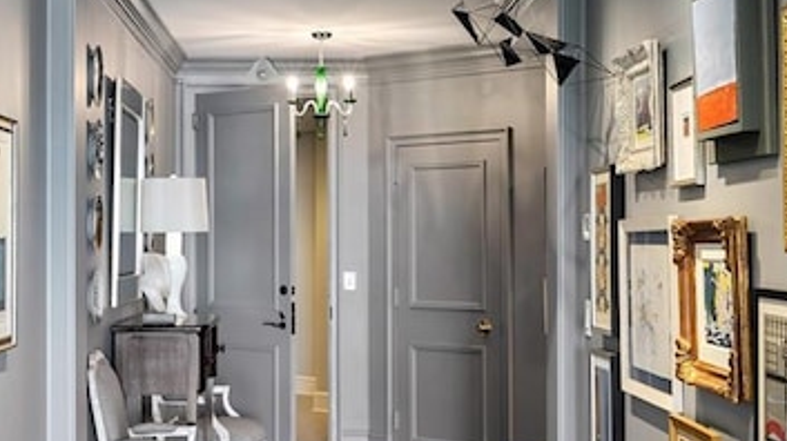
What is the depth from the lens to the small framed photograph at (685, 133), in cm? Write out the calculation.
Edge pixels: (687, 78), (686, 188)
True size across the view ≈ 27.5 cm
Size in the image = √((687 - 686)² + (188 - 78)²) = 110 px
Focal length ≈ 1080 px
Distance from the camera = focal length · true size / size in the image = 1080 · 27.5 / 110 = 270.0 cm
